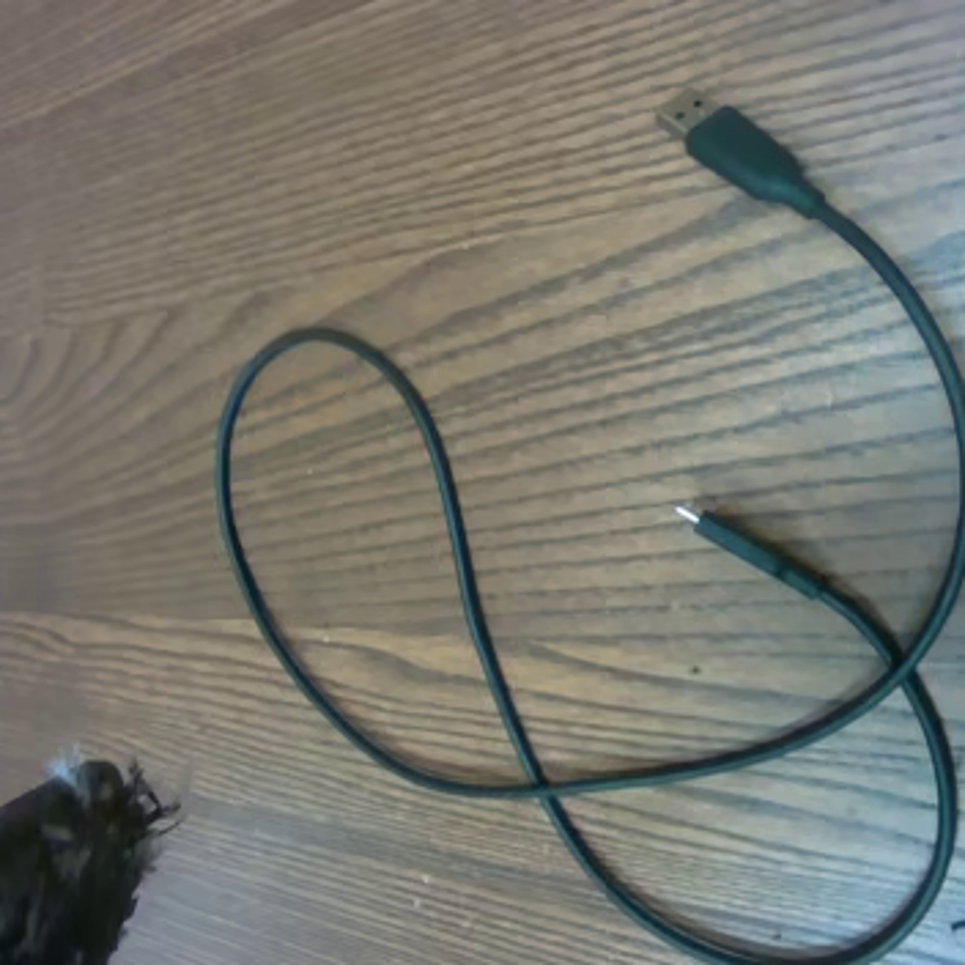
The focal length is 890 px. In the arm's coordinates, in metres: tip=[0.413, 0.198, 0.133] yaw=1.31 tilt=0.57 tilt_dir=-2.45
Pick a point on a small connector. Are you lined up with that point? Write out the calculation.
Small connector: pixel (730, 146)
Going straight down, the gripper lands at: (868, 577)
Error right in the image ≈ -0.035 m
Error up in the image ≈ 0.105 m
Image right, in the arm's axes = (cos(yaw), sin(yaw)) = (cos(1.31), sin(1.31)) = (0.258, 0.966)
Image up, in the arm's axes = (-sin(yaw), cos(yaw)) = (-0.966, 0.258)
Move = error right * image right + error up * image up = -0.035 * (0.258, 0.966) + 0.105 * (-0.966, 0.258) = (-0.110, -0.007) m
Target = tip + move = (0.413, 0.198) + (-0.110, -0.007) = (0.303, 0.191) m
Distance to move = sqrt((-0.110)^2 + (-0.007)^2) = 0.110 m
Lined up (within 0.02 m)? 0.110 >= 0.02, so no
